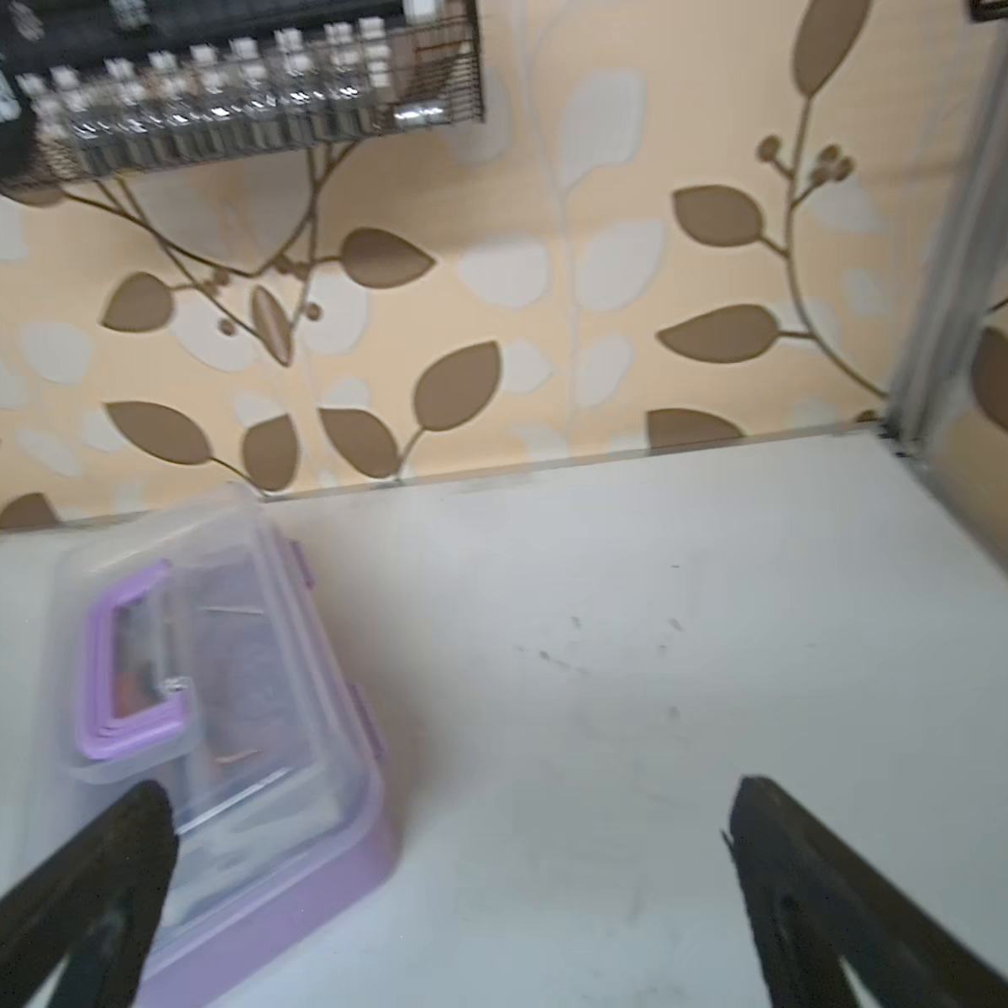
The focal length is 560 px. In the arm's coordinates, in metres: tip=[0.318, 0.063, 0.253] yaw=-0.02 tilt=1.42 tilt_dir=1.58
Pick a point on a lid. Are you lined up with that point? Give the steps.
Lid: at (176, 593)
Spot straight below the gripper: below the picture
Error right in the picture ~ -0.191 m
Error up in the picture ~ 0.207 m
Picture right, in the arm's axes = (cos(yaw), sin(yaw)) = (cos(-0.02), sin(-0.02)) = (1.000, -0.020)
Picture up, in the arm's axes = (-sin(yaw), cos(yaw)) = (0.020, 1.000)
Move = error right * picture right + error up * picture up = -0.191 * (1.000, -0.020) + 0.207 * (0.020, 1.000) = (-0.187, 0.211) m
New position = tip + move = (0.318, 0.063) + (-0.187, 0.211) = (0.131, 0.274) m
Length of the move = sqrt((-0.187)**2 + 0.211**2) = 0.282 m
Lined up (within 0.02 m)? 0.282 >= 0.02, so no
